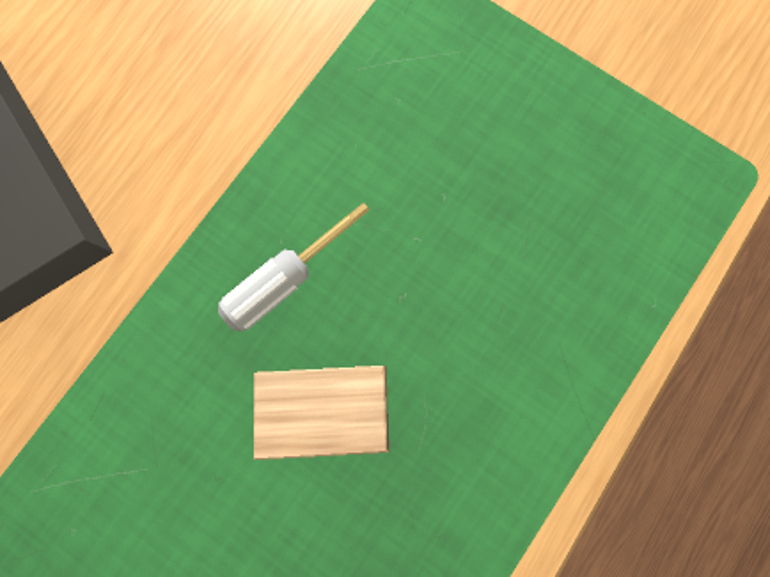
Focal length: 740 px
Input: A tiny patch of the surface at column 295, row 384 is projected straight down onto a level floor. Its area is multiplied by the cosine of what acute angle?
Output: 0 deg.
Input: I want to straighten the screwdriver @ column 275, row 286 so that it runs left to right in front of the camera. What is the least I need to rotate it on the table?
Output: 40 deg.
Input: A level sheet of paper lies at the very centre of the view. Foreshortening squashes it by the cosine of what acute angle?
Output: 10 deg.
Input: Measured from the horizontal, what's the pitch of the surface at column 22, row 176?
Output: 0 deg.
